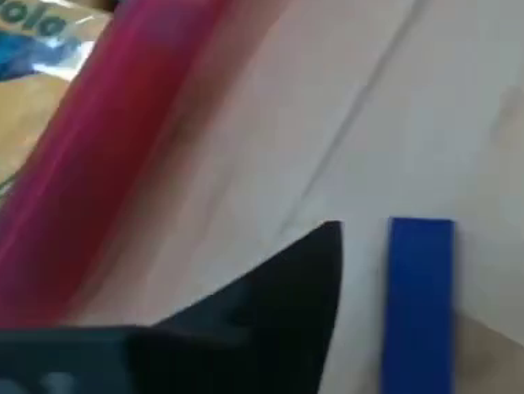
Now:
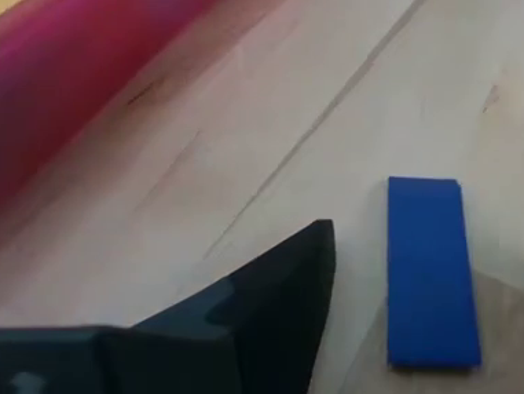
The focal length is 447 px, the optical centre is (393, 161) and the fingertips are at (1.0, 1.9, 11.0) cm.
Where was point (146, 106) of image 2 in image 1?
[180, 145]
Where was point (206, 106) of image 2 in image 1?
[230, 142]
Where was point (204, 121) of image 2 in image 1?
[230, 157]
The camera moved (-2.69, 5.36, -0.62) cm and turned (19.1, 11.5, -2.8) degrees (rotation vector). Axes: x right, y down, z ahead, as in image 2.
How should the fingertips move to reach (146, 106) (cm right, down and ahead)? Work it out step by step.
In image 1: (180, 145)
Lens distortion: small
With the camera's turn undone = (180, 145) rotated by (-19.1, -11.5, 2.8) degrees = (40, 292)
Parallax in y = 292 - 106 = 186 px
Pixels from centre = 292 - 161 = 131 px
Depth = (focal length * move down - pixels from centre * move ahead) / parallax = (447 * 5.36 - 131 * (-0.62)) / 186 = (2395.92 - (-81.22)) / 186 = 2477.14 / 186 = 13.3 cm
Right of the camera = (x - centre x) * depth / focal length = (146 - 393) * 13.3 / 447 = -7.3 cm
Down from the camera = (y - centre y) * depth / focal length = (106 - 161) * 13.3 / 447 = -1.6 cm
From the fingertips = (right, down, depth) - fingertips = (-7.3, -1.6, 13.3) - (1.0, 1.9, 11.0) = (-8.3, -3.5, 2.3) cm
Is that point where the fingertips would close? no
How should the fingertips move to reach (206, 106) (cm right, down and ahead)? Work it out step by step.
In image 1: (230, 142)
Lens distortion: small
With the camera's turn undone = (230, 142) rotated by (-19.1, -11.5, 2.8) degrees = (106, 290)
Parallax in y = 290 - 106 = 184 px
Pixels from centre = 290 - 161 = 129 px
Depth = (focal length * move down - pixels from centre * move ahead) / parallax = (447 * 5.36 - 129 * (-0.62)) / 184 = (2395.92 - (-79.98)) / 184 = 2475.9 / 184 = 13.5 cm
Right of the camera = (x - centre x) * depth / focal length = (206 - 393) * 13.5 / 447 = -5.6 cm
Down from the camera = (y - centre y) * depth / focal length = (106 - 161) * 13.5 / 447 = -1.7 cm
From the fingertips = (right, down, depth) - fingertips = (-5.6, -1.7, 13.5) - (1.0, 1.9, 11.0) = (-6.6, -3.6, 2.5) cm
Is that point where the fingertips would close? no
